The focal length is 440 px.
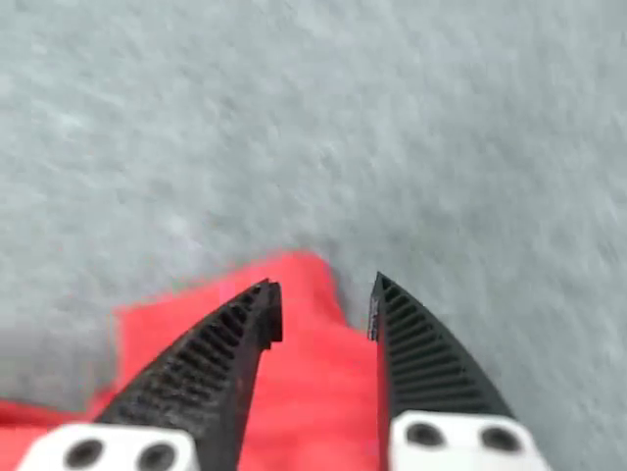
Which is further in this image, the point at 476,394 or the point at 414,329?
the point at 414,329

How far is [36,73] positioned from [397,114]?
18.6 cm

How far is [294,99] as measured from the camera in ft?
0.754

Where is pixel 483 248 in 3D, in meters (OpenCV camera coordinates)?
(0.089, 0.010, 0.226)

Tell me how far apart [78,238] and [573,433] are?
0.251m

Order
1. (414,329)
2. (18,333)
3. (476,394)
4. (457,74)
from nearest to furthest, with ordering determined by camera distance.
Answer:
(476,394) → (414,329) → (18,333) → (457,74)

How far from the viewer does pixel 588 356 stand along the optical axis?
219 mm

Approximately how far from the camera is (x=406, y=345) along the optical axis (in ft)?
0.338

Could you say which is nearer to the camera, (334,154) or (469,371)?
(469,371)

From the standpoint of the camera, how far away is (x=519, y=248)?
0.748 feet

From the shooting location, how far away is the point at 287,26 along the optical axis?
23.7cm

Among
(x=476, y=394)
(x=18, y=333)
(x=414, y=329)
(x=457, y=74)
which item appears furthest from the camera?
(x=457, y=74)

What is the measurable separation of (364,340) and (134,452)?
14.9 cm

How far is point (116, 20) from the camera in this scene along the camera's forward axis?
0.233 meters

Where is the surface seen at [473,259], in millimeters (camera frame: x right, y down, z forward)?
(84, 15, 225)

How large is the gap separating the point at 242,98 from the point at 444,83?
107 mm

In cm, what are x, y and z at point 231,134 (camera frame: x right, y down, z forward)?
(-3.8, -4.7, 22.4)

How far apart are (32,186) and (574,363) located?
0.276m

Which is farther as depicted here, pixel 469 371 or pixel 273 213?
pixel 273 213

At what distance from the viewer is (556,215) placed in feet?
0.764

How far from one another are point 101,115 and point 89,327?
10.3 centimetres

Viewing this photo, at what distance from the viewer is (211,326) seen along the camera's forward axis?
0.106m

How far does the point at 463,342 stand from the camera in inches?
8.47
